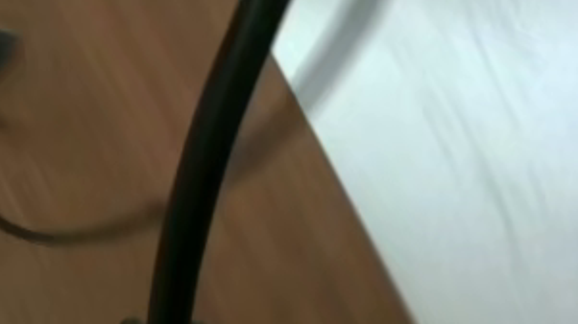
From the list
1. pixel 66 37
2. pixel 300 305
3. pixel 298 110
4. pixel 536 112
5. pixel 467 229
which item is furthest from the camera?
pixel 298 110

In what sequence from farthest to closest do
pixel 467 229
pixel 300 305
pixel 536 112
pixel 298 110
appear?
1. pixel 298 110
2. pixel 300 305
3. pixel 467 229
4. pixel 536 112

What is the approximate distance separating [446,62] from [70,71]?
25.1cm

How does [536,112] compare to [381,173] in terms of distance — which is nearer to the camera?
[536,112]

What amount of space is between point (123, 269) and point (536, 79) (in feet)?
0.918

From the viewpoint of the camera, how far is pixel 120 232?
1.390ft

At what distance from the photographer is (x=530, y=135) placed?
0.394 m

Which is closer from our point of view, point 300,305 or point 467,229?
point 467,229

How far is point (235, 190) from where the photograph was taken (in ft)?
1.577

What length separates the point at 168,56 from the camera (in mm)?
468

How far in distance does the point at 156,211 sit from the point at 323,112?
159 mm

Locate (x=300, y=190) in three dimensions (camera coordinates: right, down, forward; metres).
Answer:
(0.007, 0.023, 0.513)

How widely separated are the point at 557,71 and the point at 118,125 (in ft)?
0.903

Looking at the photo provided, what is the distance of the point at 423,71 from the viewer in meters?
0.426

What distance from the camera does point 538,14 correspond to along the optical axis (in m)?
0.356

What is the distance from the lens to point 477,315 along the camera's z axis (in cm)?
49.8

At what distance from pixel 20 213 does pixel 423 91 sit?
278 millimetres

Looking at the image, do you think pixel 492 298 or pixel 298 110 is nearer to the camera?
pixel 492 298

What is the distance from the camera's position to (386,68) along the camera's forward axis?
0.446 meters

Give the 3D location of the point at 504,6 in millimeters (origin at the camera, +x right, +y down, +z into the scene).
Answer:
(116, -86, 366)

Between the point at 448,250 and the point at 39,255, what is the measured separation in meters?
0.292

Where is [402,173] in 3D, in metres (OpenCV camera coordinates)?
(0.080, 0.008, 0.483)

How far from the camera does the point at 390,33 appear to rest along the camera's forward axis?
0.429 metres
